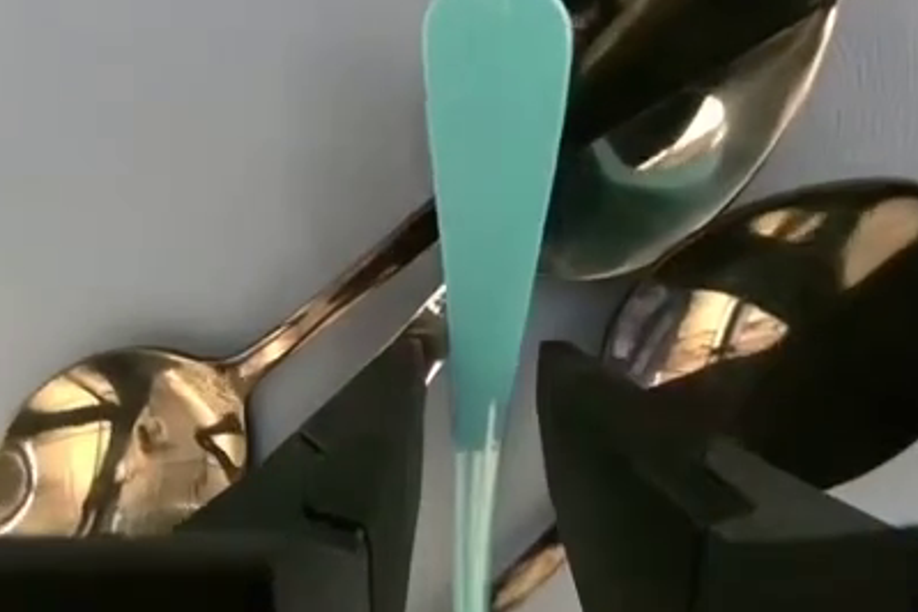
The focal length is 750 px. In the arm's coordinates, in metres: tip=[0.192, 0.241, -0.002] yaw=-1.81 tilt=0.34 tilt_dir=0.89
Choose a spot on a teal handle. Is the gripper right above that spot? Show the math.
Teal handle: pixel (488, 189)
Spot straight below the gripper: (500, 387)
Offset right in the image ≈ 0.002 m
Offset up in the image ≈ 0.031 m
Image right, in the arm's axes = (cos(yaw), sin(yaw)) = (cos(-1.81), sin(-1.81)) = (-0.237, -0.972)
Image up, in the arm's axes = (-sin(yaw), cos(yaw)) = (0.972, -0.237)
Move = offset right × image right + offset up × image up = 0.002 × (-0.237, -0.972) + 0.031 × (0.972, -0.237) = (0.030, -0.009) m
Goal = tip + move = (0.192, 0.241) + (0.030, -0.009) = (0.222, 0.232) m
Length of the move = √(0.030² + (-0.009)²) = 0.031 m
Lined up (within 0.02 m)? 0.031 ≥ 0.02, so no
